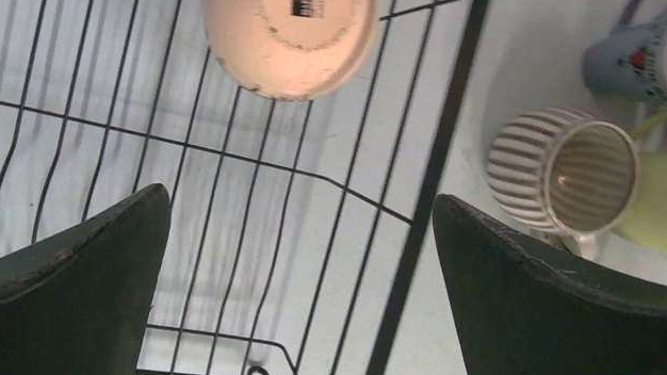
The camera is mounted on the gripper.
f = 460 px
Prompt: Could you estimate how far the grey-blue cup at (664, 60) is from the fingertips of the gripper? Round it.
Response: 0.32 meters

